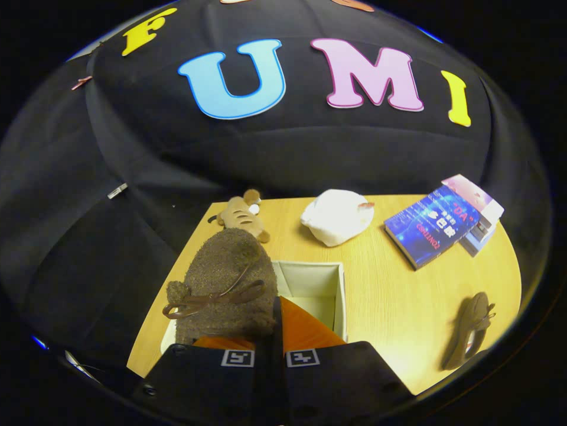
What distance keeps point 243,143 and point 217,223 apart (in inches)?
13.16

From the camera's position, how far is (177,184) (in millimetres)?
757

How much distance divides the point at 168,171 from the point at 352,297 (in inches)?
33.51

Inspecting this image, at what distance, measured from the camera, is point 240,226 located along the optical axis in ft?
1.698

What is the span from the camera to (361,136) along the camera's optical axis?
559 millimetres

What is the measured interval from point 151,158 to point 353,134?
805 mm

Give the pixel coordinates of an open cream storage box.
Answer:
[339,290]

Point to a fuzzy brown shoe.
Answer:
(227, 278)

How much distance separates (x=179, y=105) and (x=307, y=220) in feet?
2.032

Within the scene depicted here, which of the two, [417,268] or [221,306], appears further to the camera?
[417,268]

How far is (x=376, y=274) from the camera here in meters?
0.390

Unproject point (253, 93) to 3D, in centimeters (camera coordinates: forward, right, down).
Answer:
(48.0, -8.5, -42.1)

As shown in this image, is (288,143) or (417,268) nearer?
(417,268)

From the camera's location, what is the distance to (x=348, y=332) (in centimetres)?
30.0

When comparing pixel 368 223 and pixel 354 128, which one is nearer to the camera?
pixel 368 223

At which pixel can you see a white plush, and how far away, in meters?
(336, 218), 0.424 meters

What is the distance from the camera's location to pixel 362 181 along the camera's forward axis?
678 mm

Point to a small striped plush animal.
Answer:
[242, 216]

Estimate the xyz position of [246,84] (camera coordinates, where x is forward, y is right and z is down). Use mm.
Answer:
(459, -103, -450)

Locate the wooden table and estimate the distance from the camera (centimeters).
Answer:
(390, 295), 33.9 centimeters

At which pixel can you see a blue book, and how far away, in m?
[432, 229], 0.382 m

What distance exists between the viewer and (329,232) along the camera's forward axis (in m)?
0.436

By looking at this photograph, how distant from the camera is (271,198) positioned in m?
0.787
